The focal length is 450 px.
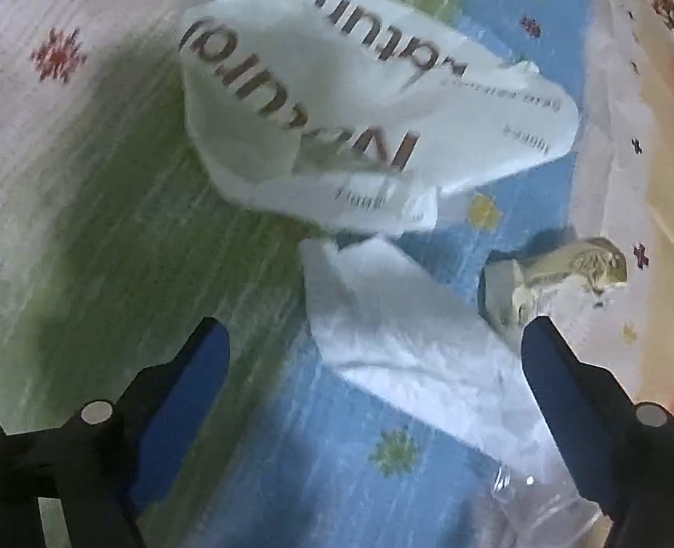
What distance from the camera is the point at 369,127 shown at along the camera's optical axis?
0.376ft

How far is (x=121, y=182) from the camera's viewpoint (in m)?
0.134

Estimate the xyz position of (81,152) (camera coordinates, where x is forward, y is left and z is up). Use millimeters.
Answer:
(128, 87, 37)

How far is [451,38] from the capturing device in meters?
0.144

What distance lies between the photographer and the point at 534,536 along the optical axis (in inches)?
7.41

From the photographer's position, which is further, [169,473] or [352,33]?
[352,33]

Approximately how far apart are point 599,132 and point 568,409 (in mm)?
272

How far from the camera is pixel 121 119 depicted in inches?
5.35

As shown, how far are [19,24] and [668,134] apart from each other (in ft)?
1.723

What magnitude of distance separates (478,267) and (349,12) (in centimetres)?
12.6

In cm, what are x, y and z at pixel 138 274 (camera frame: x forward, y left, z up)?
(13.3, 6.3, -0.2)

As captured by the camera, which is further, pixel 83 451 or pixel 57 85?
pixel 57 85

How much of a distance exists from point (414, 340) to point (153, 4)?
16.5 centimetres

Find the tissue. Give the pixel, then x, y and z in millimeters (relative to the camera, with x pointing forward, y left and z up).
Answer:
[414, 341], at (152, -26, -24)

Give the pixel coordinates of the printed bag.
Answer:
(341, 108)

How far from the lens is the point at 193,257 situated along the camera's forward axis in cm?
14.2

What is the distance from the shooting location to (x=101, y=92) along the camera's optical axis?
13.3 cm

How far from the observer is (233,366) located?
0.143 metres

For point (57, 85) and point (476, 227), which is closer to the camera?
point (57, 85)
